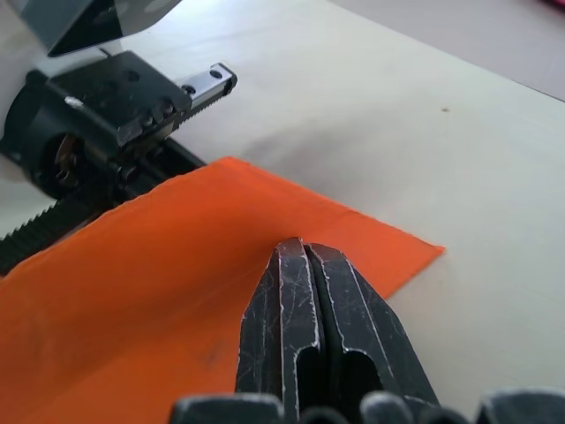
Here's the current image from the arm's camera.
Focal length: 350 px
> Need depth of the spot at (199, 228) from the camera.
11.1 cm.
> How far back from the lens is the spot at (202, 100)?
It's about 12.0 cm away.
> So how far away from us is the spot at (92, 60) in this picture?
It's about 9.9 cm away.
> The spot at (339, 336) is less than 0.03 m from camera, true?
no
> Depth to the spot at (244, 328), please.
Looks like 6.4 cm.
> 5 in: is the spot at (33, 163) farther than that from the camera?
no
